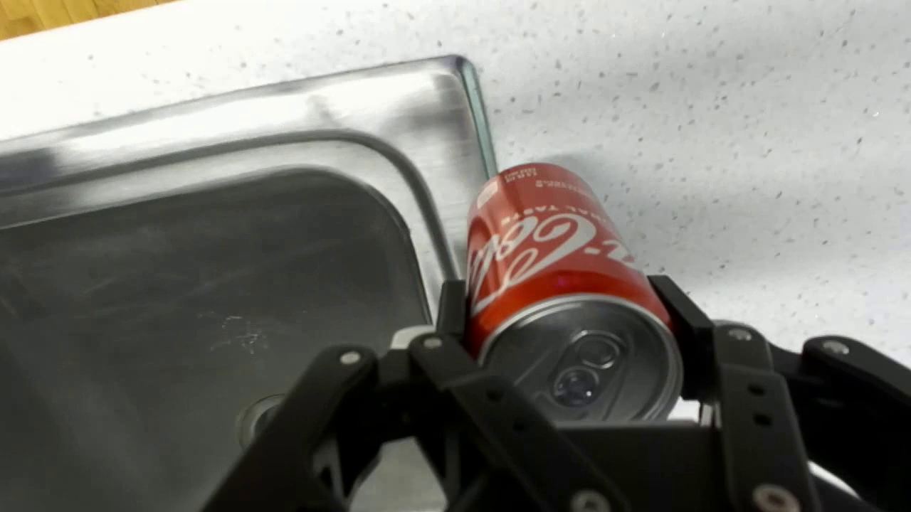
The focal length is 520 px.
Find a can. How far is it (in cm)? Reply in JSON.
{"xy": [567, 331], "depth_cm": 13.6}
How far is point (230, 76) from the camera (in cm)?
22.9
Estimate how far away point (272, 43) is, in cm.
22.3
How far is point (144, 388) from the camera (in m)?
0.467
